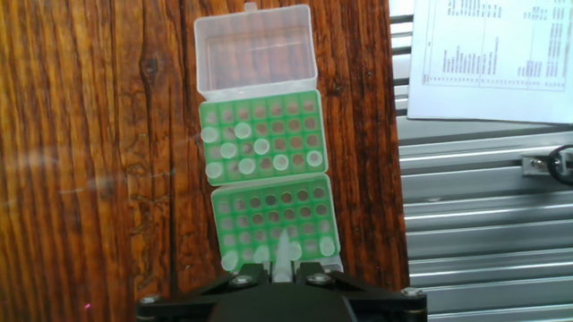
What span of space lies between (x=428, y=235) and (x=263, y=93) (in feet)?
0.997

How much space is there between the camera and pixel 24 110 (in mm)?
545

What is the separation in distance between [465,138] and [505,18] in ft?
0.516

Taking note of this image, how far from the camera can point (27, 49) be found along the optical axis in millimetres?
538

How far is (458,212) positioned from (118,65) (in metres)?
0.490

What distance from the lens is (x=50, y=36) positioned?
0.535 meters

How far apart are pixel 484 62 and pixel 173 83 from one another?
40.3 centimetres

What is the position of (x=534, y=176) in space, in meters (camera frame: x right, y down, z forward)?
(0.319, 0.025, 0.530)

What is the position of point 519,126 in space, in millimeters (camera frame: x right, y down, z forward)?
(298, -40, 525)

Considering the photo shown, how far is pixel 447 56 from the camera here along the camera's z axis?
20.39 inches

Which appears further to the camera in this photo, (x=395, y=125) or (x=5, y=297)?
(x=5, y=297)

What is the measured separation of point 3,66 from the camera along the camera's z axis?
0.540m

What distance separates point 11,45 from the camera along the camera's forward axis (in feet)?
1.764

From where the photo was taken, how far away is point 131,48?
53.3cm

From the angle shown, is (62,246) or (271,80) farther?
(62,246)

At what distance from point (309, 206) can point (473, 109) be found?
270 mm

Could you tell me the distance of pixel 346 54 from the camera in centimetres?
52.3

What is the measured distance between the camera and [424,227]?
1.777ft

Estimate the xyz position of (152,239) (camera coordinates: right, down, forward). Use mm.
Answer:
(-188, 112, 556)

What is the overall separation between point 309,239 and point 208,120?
0.157 meters

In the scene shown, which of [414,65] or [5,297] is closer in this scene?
[414,65]
